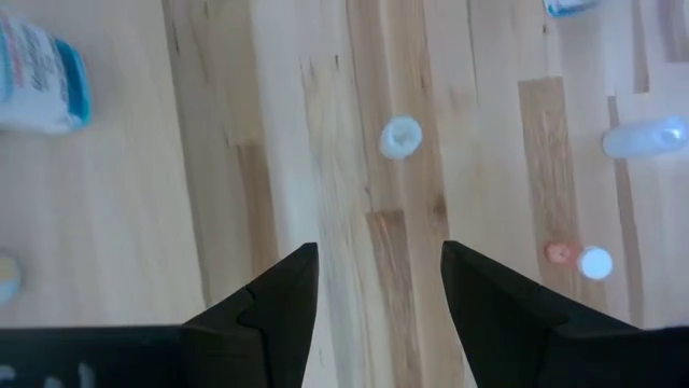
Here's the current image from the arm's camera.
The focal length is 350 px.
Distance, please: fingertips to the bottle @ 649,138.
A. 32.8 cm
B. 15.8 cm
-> A.
